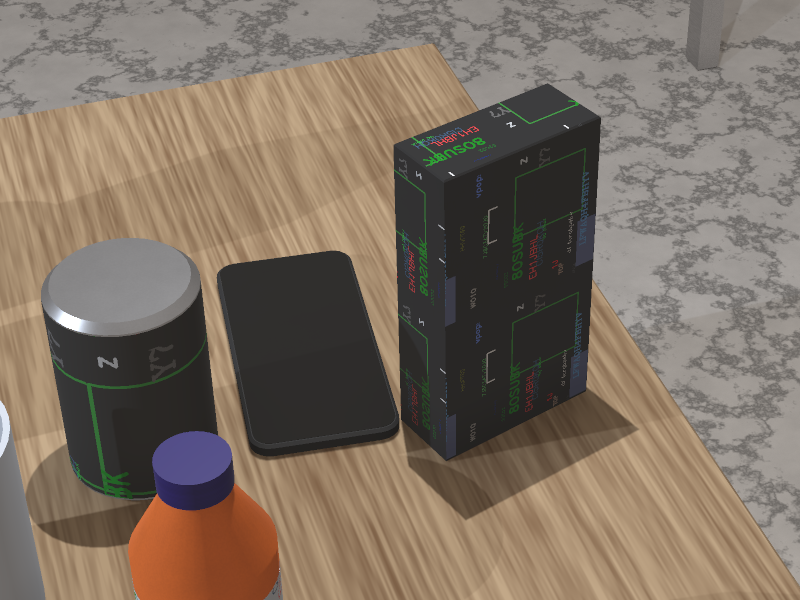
Which is closest to the camera between the box at (495, 266) and the bottle at (202, 529)?
Answer:
the bottle
Which is closest to the camera between the point at (677, 306) and the phone at (305, 354)?
Answer:
the phone at (305, 354)
Which is closest to the camera between the point at (23, 592) and the point at (208, 303)?
Answer:
the point at (23, 592)
